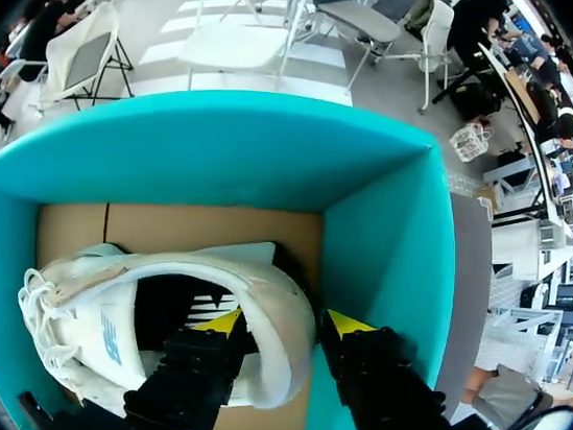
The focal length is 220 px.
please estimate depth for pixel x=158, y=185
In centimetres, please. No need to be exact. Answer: 13 cm
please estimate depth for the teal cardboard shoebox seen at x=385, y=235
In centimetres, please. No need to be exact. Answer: 10 cm
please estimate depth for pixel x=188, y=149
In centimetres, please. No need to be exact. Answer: 8 cm
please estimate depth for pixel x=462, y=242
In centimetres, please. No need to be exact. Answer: 23 cm
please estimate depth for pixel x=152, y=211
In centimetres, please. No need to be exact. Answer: 17 cm
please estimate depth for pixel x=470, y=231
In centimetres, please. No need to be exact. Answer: 24 cm
